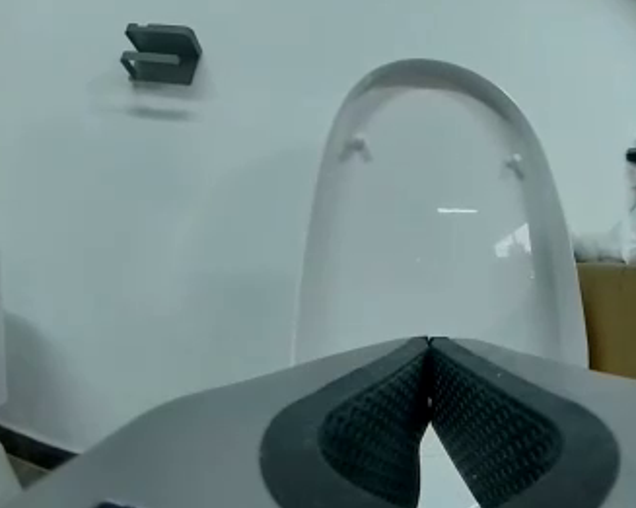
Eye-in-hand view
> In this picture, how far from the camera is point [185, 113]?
68.5 cm
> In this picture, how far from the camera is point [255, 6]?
67.9 cm
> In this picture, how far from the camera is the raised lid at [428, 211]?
39.5 cm
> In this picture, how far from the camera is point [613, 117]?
73.7 cm
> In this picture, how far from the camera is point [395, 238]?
39.3 cm
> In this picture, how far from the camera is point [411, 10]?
69.3 cm
